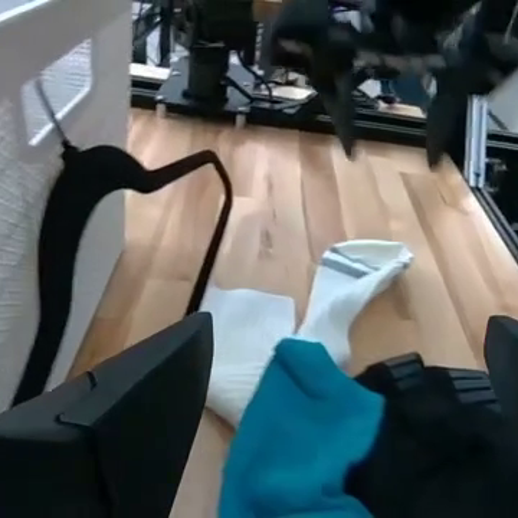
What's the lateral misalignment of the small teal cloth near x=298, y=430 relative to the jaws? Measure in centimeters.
left by 1.6
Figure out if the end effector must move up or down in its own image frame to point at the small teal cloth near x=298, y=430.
down
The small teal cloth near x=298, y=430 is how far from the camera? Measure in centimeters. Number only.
26.4
